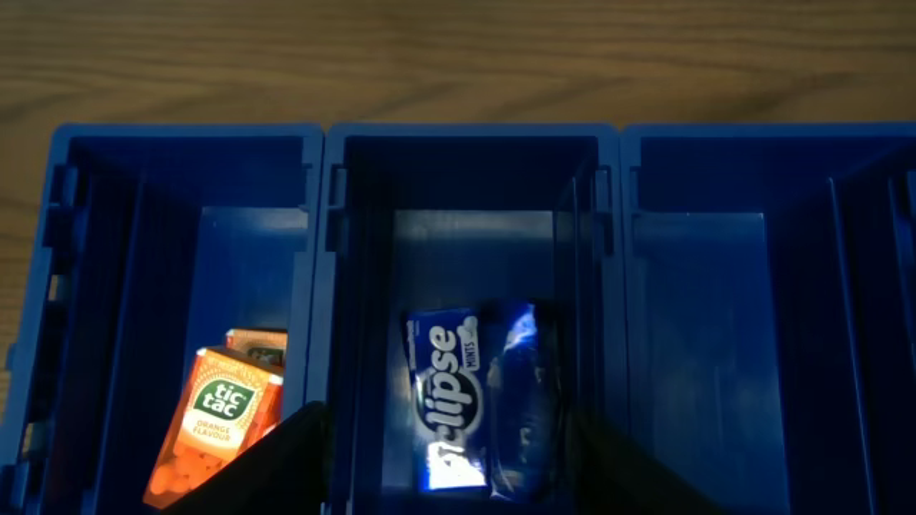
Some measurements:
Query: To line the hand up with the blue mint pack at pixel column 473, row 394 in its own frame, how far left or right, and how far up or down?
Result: right: 0.2in and down: 2.6in
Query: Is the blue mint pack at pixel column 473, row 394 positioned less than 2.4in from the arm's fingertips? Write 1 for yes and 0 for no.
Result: 0
